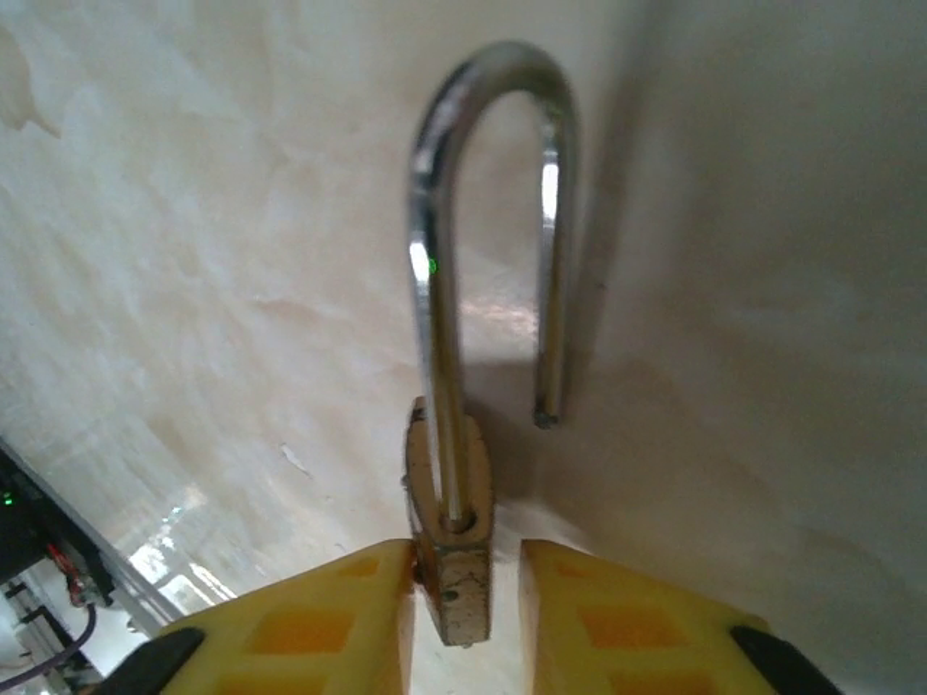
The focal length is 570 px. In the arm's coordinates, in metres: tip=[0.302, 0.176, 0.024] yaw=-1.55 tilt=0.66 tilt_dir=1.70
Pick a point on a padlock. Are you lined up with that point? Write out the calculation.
Padlock: pixel (461, 572)
Where the gripper would land if lowered straight down: (467, 568)
Error right in the image: about 0.004 m
Error up in the image: about 0.009 m
Image right, in the arm's axes = (cos(yaw), sin(yaw)) = (cos(-1.55), sin(-1.55)) = (0.021, -1.000)
Image up, in the arm's axes = (-sin(yaw), cos(yaw)) = (1.000, 0.021)
Move = error right * image right + error up * image up = 0.004 * (0.021, -1.000) + 0.009 * (1.000, 0.021) = (0.009, -0.004) m
Target = tip + move = (0.302, 0.176) + (0.009, -0.004) = (0.311, 0.172) m
Distance to move = sqrt(0.009^2 + (-0.004)^2) = 0.010 m
Lined up (within 0.02 m)? 0.010 < 0.02, so yes
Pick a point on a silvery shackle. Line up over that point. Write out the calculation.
Silvery shackle: pixel (436, 261)
Where the gripper would land if lowered straight down: (467, 568)
Error right in the image: about 0.002 m
Error up in the image: about 0.057 m
Image right, in the arm's axes = (cos(yaw), sin(yaw)) = (cos(-1.55), sin(-1.55)) = (0.021, -1.000)
Image up, in the arm's axes = (-sin(yaw), cos(yaw)) = (1.000, 0.021)
Move = error right * image right + error up * image up = 0.002 * (0.021, -1.000) + 0.057 * (1.000, 0.021) = (0.057, -0.001) m
Target = tip + move = (0.302, 0.176) + (0.057, -0.001) = (0.359, 0.175) m
Distance to move = sqrt(0.057^2 + (-0.001)^2) = 0.057 m
Already lined up (within 0.02 m)? 0.057 >= 0.02, so no
